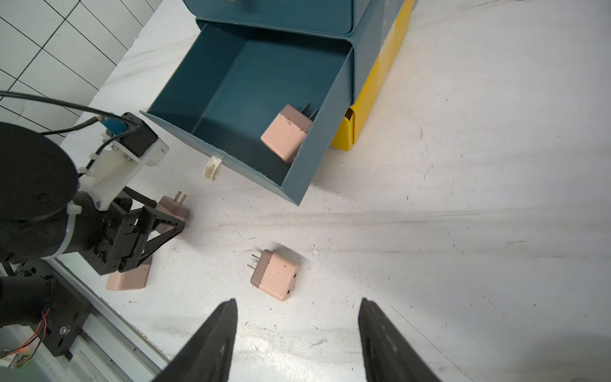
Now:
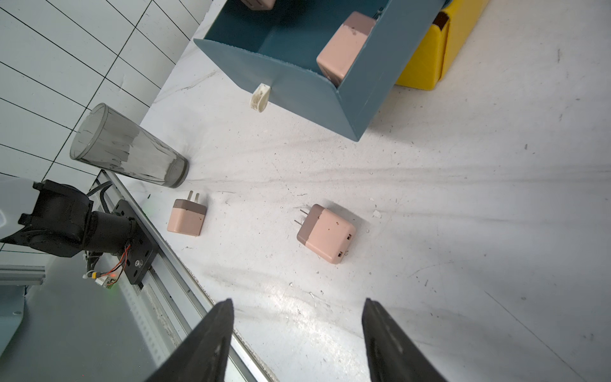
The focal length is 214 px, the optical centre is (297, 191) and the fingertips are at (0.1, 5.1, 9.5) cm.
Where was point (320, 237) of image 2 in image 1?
[271, 280]
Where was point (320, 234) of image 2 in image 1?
[271, 277]
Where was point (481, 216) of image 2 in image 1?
[385, 250]
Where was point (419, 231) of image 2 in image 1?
[346, 264]
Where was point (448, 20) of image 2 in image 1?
[353, 113]
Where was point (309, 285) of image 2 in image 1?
[264, 322]
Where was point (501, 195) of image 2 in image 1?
[396, 233]
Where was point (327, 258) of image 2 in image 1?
[278, 297]
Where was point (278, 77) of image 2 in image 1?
[229, 161]
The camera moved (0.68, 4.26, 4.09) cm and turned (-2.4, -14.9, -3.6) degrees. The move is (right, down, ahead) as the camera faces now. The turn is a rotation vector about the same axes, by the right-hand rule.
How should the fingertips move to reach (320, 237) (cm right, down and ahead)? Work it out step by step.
Match in image 1: (271, 280)
Lens distortion: small, but non-square pixels can throw off triangulation
Estimated depth ≈ 20.9 cm
Right of the camera ≈ 2.2 cm
Down from the camera ≈ 4.2 cm
Offset = (right, down, depth) - fingertips = (2.2, 4.2, 20.9) - (0.1, 5.1, 9.5) = (2.1, -0.9, 11.4) cm
Between the fingers? no
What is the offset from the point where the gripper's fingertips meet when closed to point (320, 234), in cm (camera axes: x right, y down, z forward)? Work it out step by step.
Match in image 1: (271, 277)
Lens distortion: small, but non-square pixels can throw off triangulation
Estimated depth ≈ 21.0 cm
Right of the camera ≈ 2.2 cm
Down from the camera ≈ 3.9 cm
Offset = (right, down, depth) - fingertips = (2.2, 3.9, 21.0) - (0.1, 5.1, 9.5) = (2.1, -1.2, 11.5) cm
Between the fingers? no
